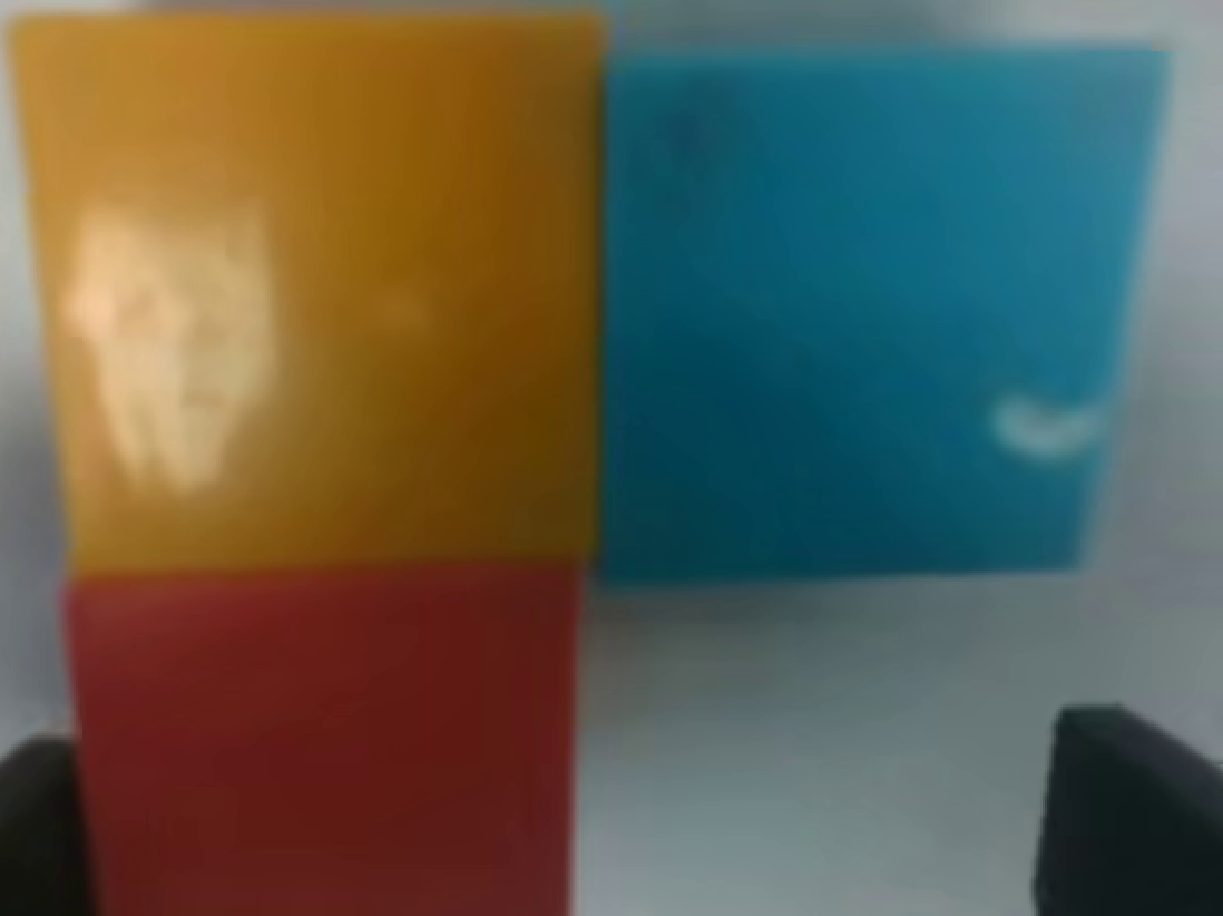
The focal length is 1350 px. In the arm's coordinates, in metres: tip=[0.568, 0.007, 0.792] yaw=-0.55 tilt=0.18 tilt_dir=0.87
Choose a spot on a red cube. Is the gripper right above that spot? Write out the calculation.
Red cube: pixel (321, 770)
Going straight down, the gripper lands at: (543, 783)
Offset right in the image: about -0.018 m
Offset up in the image: about 0.007 m
Image right, in the arm's axes = (cos(yaw), sin(yaw)) = (cos(-0.55), sin(-0.55)) = (0.853, -0.523)
Image up, in the arm's axes = (-sin(yaw), cos(yaw)) = (0.523, 0.853)
Move = offset right * image right + offset up * image up = -0.018 * (0.853, -0.523) + 0.007 * (0.523, 0.853) = (-0.012, 0.015) m
Target = tip + move = (0.568, 0.007) + (-0.012, 0.015) = (0.556, 0.022) m
Distance to move = sqrt((-0.012)^2 + 0.015^2) = 0.019 m
Lined up (within 0.02 m)? 0.019 < 0.02, so yes
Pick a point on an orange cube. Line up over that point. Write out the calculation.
Orange cube: pixel (321, 286)
Going straight down, the gripper lands at: (543, 783)
Offset right in the image: about -0.018 m
Offset up in the image: about 0.045 m
Image right, in the arm's axes = (cos(yaw), sin(yaw)) = (cos(-0.55), sin(-0.55)) = (0.853, -0.523)
Image up, in the arm's axes = (-sin(yaw), cos(yaw)) = (0.523, 0.853)
Move = offset right * image right + offset up * image up = -0.018 * (0.853, -0.523) + 0.045 * (0.523, 0.853) = (0.008, 0.048) m
Target = tip + move = (0.568, 0.007) + (0.008, 0.048) = (0.576, 0.055) m
Distance to move = sqrt(0.008^2 + 0.048^2) = 0.049 m
Lined up to begin with (within 0.02 m)? 0.049 >= 0.02, so no
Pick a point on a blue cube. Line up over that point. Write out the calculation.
Blue cube: pixel (867, 310)
Going straight down, the gripper lands at: (543, 783)
Offset right in the image: about 0.023 m
Offset up in the image: about 0.043 m
Image right, in the arm's axes = (cos(yaw), sin(yaw)) = (cos(-0.55), sin(-0.55)) = (0.853, -0.523)
Image up, in the arm's axes = (-sin(yaw), cos(yaw)) = (0.523, 0.853)
Move = offset right * image right + offset up * image up = 0.023 * (0.853, -0.523) + 0.043 * (0.523, 0.853) = (0.042, 0.025) m
Target = tip + move = (0.568, 0.007) + (0.042, 0.025) = (0.610, 0.032) m
Distance to move = sqrt(0.042^2 + 0.025^2) = 0.049 m
Lined up to begin with (within 0.02 m)? 0.049 >= 0.02, so no
